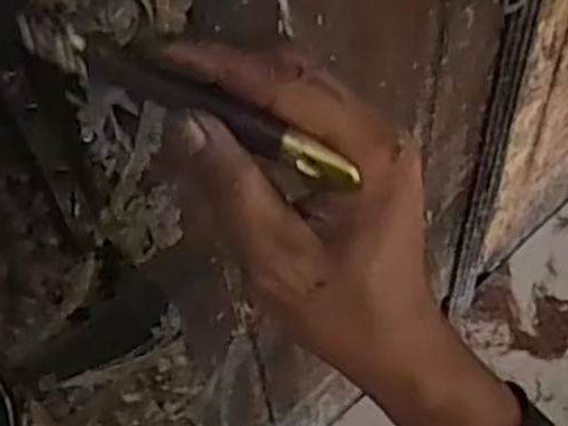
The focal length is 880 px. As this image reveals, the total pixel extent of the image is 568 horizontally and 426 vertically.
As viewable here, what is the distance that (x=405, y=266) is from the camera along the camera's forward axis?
33.4 cm

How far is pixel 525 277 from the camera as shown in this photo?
5.291 ft

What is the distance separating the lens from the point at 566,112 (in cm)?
140.5

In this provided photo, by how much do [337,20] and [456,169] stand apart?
0.483 meters

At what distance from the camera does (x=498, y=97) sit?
43.89 inches

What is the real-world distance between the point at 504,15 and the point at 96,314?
2.118 feet

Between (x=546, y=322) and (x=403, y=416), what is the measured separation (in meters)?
1.299

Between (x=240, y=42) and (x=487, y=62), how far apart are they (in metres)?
0.445

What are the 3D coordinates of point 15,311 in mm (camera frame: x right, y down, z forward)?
(-153, 56, 500)

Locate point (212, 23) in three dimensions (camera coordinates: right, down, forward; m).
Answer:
(-0.055, -0.145, 0.669)

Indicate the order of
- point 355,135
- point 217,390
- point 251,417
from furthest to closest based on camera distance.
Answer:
point 251,417 > point 217,390 > point 355,135

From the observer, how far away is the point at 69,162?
0.501 meters

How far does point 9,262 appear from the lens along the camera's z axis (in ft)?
1.502

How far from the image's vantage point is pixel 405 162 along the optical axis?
12.22 inches

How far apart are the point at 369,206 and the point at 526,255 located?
1397 millimetres

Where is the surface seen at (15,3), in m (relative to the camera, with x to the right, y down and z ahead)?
(-0.125, -0.097, 0.408)

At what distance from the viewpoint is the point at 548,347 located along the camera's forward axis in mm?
1551

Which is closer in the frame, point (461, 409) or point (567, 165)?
point (461, 409)

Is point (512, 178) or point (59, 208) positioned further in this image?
point (512, 178)

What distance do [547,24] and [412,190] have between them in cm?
90.4

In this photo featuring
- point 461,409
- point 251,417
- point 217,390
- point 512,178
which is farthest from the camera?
point 512,178

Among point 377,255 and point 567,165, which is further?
point 567,165

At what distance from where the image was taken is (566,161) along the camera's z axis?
154.4 cm
